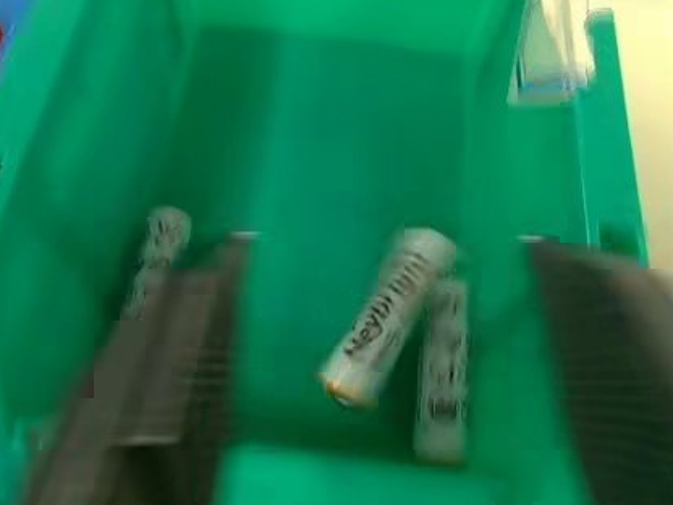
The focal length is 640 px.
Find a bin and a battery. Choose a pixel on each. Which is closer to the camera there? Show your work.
Bin: pixel (266, 42), depth ≈ 27.6 cm
Battery: pixel (356, 371), depth ≈ 18.8 cm
Comparison: 18.8 < 27.6
Answer: battery
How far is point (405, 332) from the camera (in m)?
0.20
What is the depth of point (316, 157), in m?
0.25
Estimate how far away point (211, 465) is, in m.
0.07
